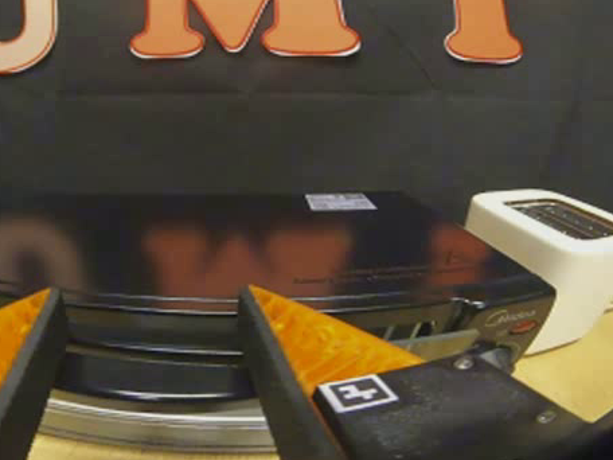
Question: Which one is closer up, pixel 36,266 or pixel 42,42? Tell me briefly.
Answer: Pixel 36,266, it seems.

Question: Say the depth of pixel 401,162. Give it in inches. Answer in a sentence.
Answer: Pixel 401,162 sits about 27.3 inches away.

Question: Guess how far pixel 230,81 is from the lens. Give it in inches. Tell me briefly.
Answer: 24.6 inches.

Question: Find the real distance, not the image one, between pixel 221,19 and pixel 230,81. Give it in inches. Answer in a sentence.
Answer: It's about 4.4 inches.

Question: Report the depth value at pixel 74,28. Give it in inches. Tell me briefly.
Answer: 22.3 inches, roughly.

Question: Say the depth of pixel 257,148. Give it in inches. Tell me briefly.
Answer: 26.3 inches from the camera.

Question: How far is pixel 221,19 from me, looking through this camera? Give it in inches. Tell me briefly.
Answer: Somewhere near 23.1 inches.

